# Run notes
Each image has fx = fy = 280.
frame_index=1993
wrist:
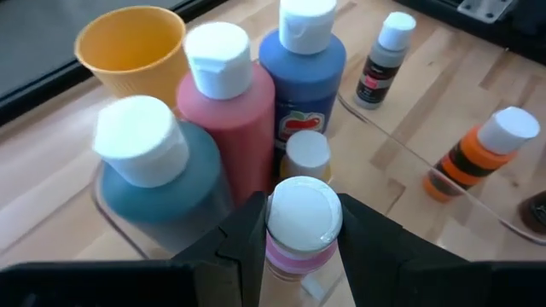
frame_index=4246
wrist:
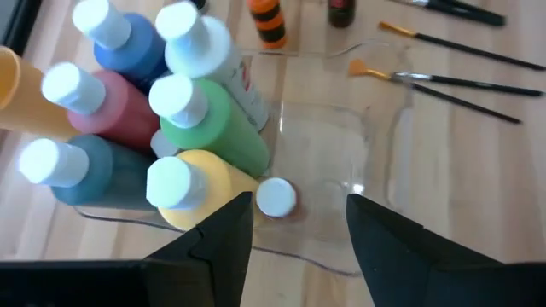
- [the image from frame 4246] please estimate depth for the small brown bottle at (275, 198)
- Roughly 194 mm.
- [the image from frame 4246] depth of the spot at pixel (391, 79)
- Its depth is about 304 mm.
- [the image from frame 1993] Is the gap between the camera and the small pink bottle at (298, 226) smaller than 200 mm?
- Yes
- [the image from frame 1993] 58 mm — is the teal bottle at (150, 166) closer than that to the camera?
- No
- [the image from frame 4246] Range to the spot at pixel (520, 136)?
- 268 mm.
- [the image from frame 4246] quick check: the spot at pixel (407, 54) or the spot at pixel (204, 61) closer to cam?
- I'd say the spot at pixel (204, 61).
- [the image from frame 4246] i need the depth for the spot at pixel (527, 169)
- 261 mm or so.
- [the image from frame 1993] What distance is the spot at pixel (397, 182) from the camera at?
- About 267 mm.
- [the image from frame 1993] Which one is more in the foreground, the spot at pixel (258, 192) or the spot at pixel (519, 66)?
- Should be the spot at pixel (258, 192).
